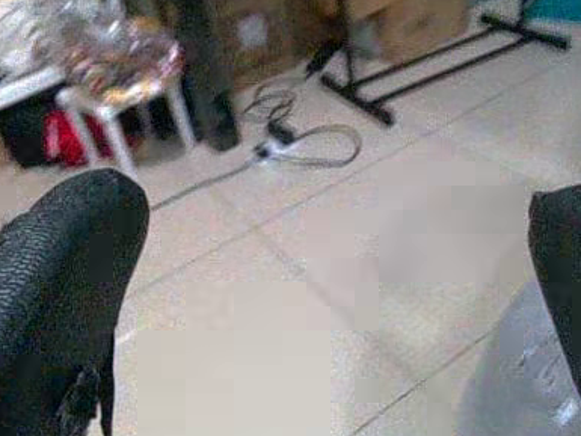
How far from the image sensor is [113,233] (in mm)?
87

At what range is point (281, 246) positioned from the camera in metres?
1.326

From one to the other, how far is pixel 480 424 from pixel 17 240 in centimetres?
76.9

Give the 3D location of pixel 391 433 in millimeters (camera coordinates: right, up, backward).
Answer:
(155, -329, -978)

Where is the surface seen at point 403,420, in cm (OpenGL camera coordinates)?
(17.6, -31.3, -99.1)

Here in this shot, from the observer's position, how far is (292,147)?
1590 millimetres

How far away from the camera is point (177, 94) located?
157.9 cm

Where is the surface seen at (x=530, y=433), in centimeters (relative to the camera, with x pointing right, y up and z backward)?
(25.1, -22.5, -66.7)

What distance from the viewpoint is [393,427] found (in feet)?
3.226

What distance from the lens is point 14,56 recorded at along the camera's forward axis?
162.4 centimetres

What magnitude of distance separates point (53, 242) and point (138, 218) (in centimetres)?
3.5

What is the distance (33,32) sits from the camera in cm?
160.6

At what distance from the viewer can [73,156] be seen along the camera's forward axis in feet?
5.488

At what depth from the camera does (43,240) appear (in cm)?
6.8
